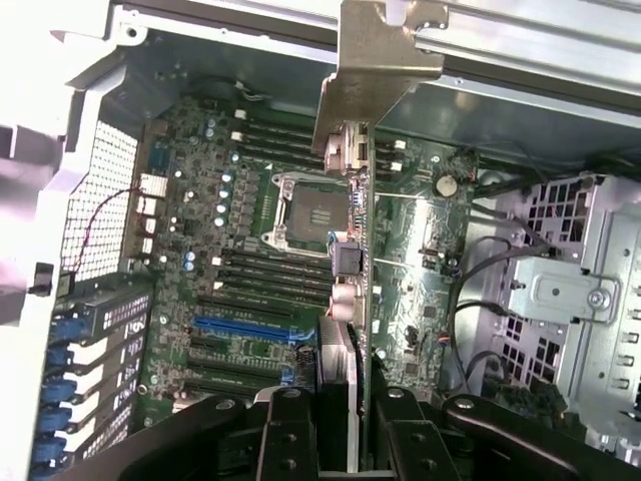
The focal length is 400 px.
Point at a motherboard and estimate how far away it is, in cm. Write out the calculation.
Location: (247, 214)
Edge pixels: (144, 262), (458, 268)
Size in the image = sqrt((458 - 144)^2 + (268 - 262)^2) = 314 px
Physical size: about 29.3 cm
Distance from the camera = focal length * physical size / size in the image = 400 * 29.3 / 314 = 37.3 cm
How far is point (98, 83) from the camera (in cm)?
23.0
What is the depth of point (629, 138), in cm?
26.2
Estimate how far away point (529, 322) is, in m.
0.359
